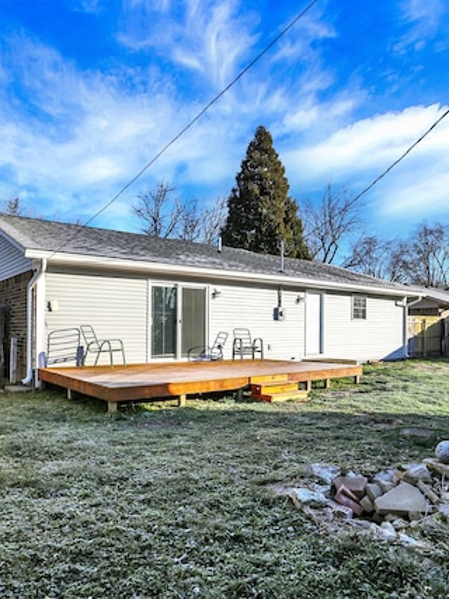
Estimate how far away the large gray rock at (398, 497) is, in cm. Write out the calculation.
Edges: (374, 507), (428, 500)
Real size: about 33.4 cm
Size in the image = sqrt((428 - 374)^2 + (507 - 500)^2) = 54 px
Focal length: about 450 px
Depth = focal length * real size / size in the image = 450 * 33.4 / 54 = 278.3 cm
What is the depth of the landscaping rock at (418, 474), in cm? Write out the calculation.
Edges: (404, 473), (432, 478)
Real size: about 20.1 cm
Size in the image = sqrt((432 - 404)^2 + (478 - 473)^2) = 28 px
Depth = focal length * real size / size in the image = 450 * 20.1 / 28 = 323.0 cm
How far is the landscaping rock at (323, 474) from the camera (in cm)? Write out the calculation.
Edges: (309, 466), (340, 474)
Real size: about 24.1 cm
Size in the image = sqrt((340 - 309)^2 + (474 - 466)^2) = 32 px
Depth = focal length * real size / size in the image = 450 * 24.1 / 32 = 338.9 cm
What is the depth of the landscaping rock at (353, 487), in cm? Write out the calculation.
Edges: (332, 481), (365, 489)
Real size: about 23.2 cm
Size in the image = sqrt((365 - 332)^2 + (489 - 481)^2) = 34 px
Depth = focal length * real size / size in the image = 450 * 23.2 / 34 = 307.1 cm
